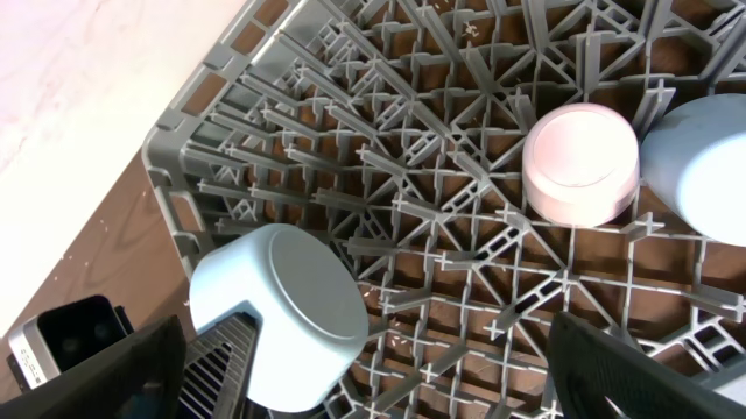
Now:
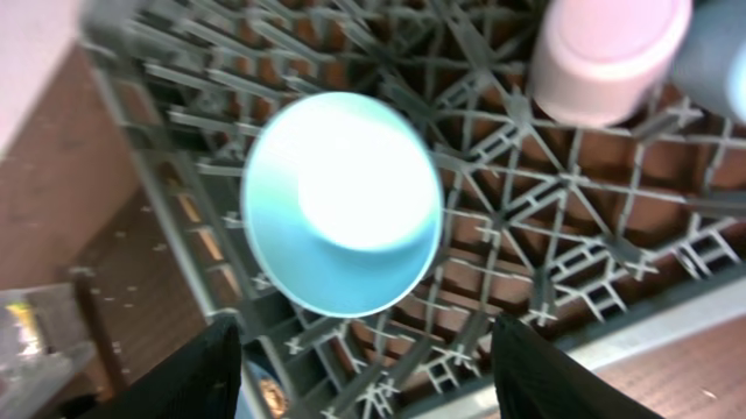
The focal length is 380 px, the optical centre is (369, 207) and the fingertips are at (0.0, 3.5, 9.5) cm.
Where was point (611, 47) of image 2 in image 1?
[578, 175]
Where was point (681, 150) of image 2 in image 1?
[671, 244]
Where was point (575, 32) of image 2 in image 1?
[547, 163]
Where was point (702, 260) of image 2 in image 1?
[709, 351]
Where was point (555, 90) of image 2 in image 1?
[541, 203]
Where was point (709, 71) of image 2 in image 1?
[665, 188]
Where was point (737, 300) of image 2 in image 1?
out of view
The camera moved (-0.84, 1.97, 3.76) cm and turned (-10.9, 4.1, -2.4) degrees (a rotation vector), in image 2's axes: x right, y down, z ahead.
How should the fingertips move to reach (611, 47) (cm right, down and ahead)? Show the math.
Match in image 1: (578, 175)
Lens distortion: small
Without the rotation = (578, 175) rotated by (10.9, -4.1, 2.4) degrees = (552, 111)
Disparity in y = 111 - 47 = 64 px
Pixels from centre = 111 - 207 = -96 px
Depth = (focal length × move down - pixels from centre × move ahead) / disparity = (380 × 1.97 - (-96) × 3.76) / 64 = (748.6 - (-360.96)) / 64 = 1109.56 / 64 = 17.3 cm
Right of the camera ≈ 11.2 cm
Down from the camera ≈ -7.4 cm
From the fingertips = (right, down, depth) - fingertips = (11.2, -7.4, 17.3) - (0.0, 3.5, 9.5) = (11.2, -10.9, 7.8) cm
Would closing now pinch that exact spot? no
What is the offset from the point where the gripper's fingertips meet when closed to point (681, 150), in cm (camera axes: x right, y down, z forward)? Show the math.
Match in image 1: (671, 244)
Lens distortion: small
Without the rotation = (671, 244) rotated by (10.9, -4.1, 2.4) degrees = (628, 183)
Disparity in x = 628 - 681 = -53 px
Pixels from centre = 628 - 369 = 259 px
Depth = (focal length × move right - pixels from centre × move ahead) / disparity = (380 × (-0.84) - 259 × 3.76) / (-53) = (-319.2 - 973.84) / (-53) = -1293.04 / (-53) = 24.4 cm
Right of the camera ≈ 20.3 cm
Down from the camera ≈ -3.7 cm
From the fingertips = (right, down, depth) - fingertips = (20.3, -3.7, 24.4) - (0.0, 3.5, 9.5) = (20.3, -7.2, 14.9) cm
Would closing now pinch that exact spot? no
